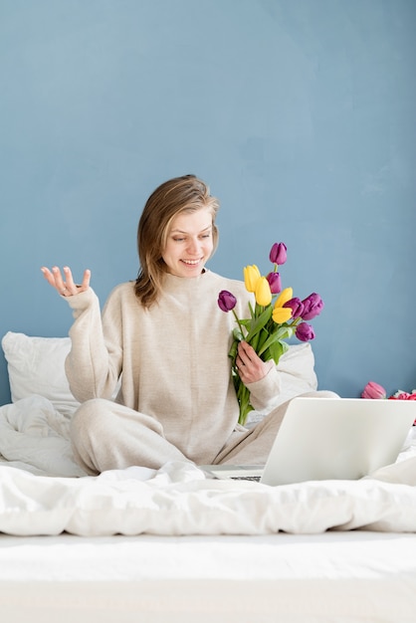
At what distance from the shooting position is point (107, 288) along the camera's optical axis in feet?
11.7

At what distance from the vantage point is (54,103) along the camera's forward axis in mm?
3537

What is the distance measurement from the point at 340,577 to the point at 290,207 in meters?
2.90

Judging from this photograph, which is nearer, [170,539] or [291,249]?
[170,539]

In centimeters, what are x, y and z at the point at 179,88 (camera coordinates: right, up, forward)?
(-12, 94, 368)

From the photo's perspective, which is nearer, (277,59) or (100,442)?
(100,442)

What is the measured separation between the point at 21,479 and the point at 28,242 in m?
2.44

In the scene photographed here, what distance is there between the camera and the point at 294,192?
3.78 metres

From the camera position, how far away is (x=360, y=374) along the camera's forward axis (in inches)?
150

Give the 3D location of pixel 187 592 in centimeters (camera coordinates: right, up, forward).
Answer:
(-2, -30, 95)

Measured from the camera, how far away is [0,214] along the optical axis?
136 inches

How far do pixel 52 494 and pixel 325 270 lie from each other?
9.12ft

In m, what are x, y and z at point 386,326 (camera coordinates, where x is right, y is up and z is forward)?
(0.78, -0.07, 3.84)

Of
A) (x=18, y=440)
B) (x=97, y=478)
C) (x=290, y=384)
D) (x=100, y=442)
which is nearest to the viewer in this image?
(x=97, y=478)

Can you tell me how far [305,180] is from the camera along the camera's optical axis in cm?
379

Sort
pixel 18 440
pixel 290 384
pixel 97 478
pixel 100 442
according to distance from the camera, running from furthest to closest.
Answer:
1. pixel 290 384
2. pixel 18 440
3. pixel 100 442
4. pixel 97 478

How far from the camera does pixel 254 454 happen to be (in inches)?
87.7

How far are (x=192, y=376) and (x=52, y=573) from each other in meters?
1.51

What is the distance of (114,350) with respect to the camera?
2.46m

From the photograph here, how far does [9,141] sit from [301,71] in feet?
4.21

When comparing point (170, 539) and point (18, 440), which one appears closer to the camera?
point (170, 539)

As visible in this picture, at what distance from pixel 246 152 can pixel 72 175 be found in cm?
75

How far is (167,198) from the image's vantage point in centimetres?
246
